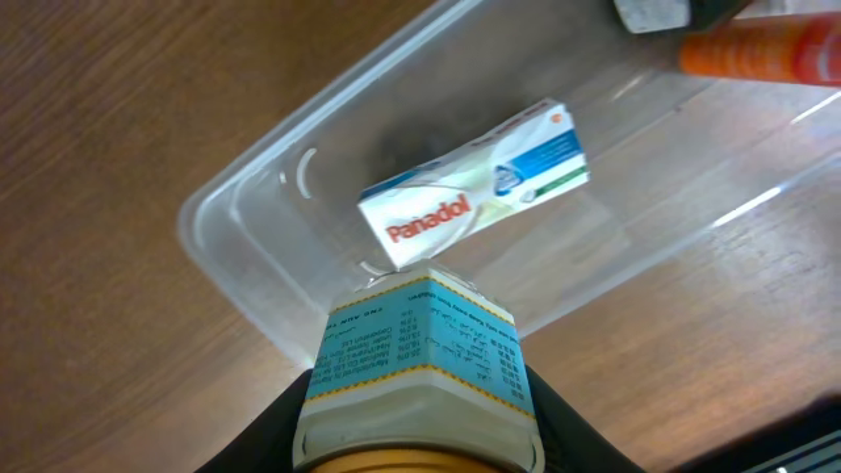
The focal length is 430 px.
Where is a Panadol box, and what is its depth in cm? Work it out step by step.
Pixel: (473, 195)
Edge pixels: (375, 235), (576, 135)
Size in pixels = sqrt((576 - 375)**2 + (235 - 135)**2) = 225 px
True size ~ 12.1 cm
Distance = focal length * true size / size in pixels = 430 * 12.1 / 225 = 23.1 cm
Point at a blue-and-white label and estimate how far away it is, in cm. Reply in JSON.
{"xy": [418, 358], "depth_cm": 7.1}
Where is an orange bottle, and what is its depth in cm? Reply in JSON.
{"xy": [762, 53], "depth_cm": 18.5}
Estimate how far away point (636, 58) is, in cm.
24.4
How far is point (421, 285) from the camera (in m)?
0.087
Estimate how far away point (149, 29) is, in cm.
23.3
